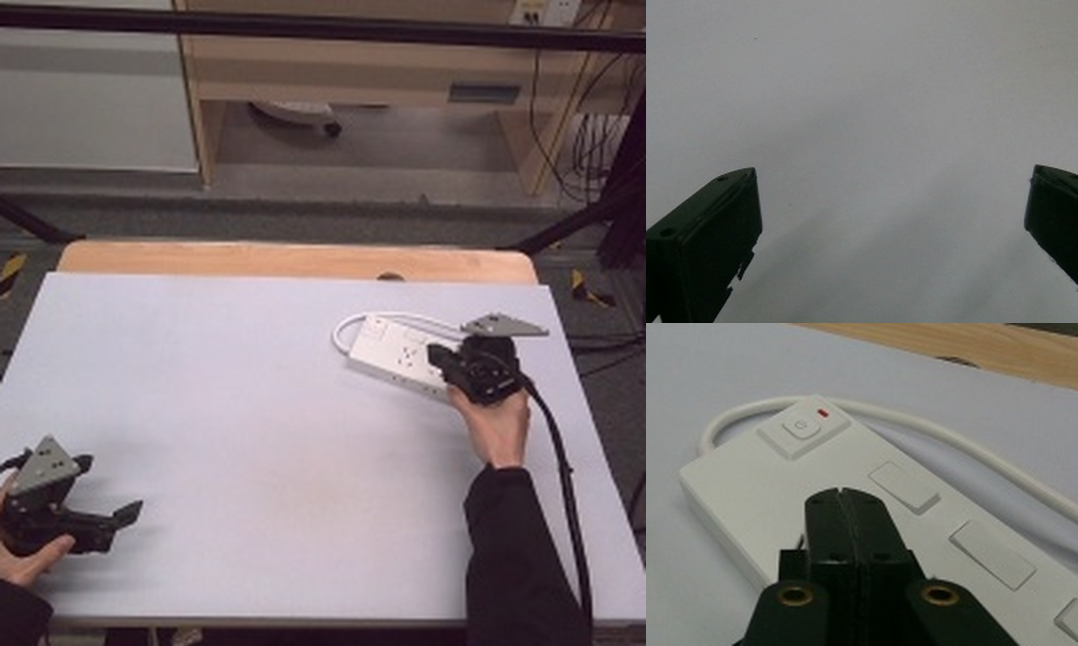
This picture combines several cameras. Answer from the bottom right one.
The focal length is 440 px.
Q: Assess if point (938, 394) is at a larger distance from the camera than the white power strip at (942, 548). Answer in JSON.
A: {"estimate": true}
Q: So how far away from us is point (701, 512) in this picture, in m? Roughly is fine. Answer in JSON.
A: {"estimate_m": 0.19}
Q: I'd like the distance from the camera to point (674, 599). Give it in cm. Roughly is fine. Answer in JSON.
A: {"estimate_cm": 18}
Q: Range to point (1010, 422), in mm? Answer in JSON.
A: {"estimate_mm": 258}
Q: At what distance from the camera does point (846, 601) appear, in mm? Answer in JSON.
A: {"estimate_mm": 79}
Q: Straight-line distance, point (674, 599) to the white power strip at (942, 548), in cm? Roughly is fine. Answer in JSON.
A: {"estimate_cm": 11}
